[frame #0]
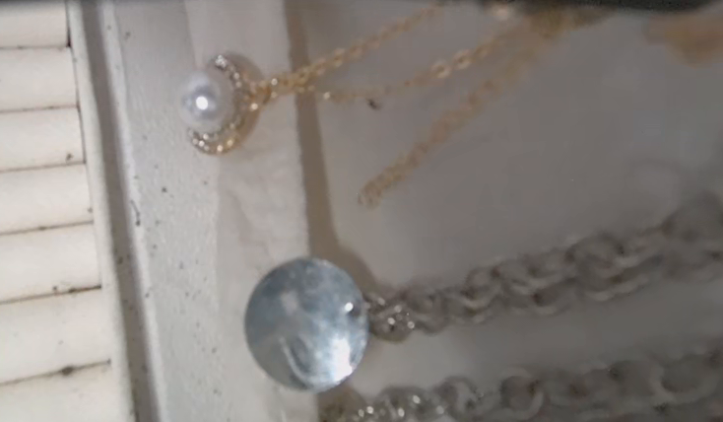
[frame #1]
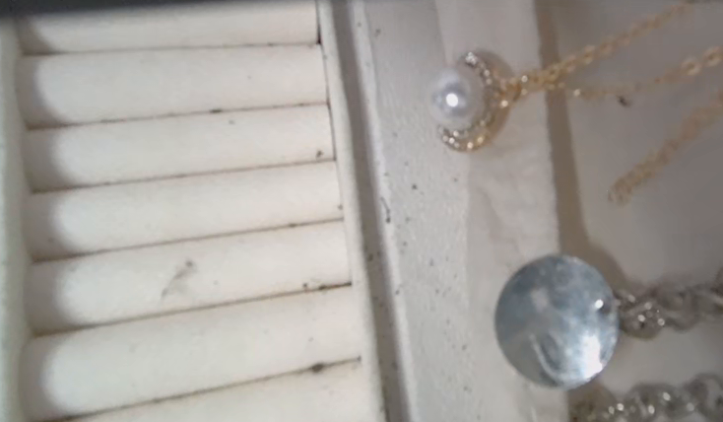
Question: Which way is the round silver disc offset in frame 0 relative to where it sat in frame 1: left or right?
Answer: left

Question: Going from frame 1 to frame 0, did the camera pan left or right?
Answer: right

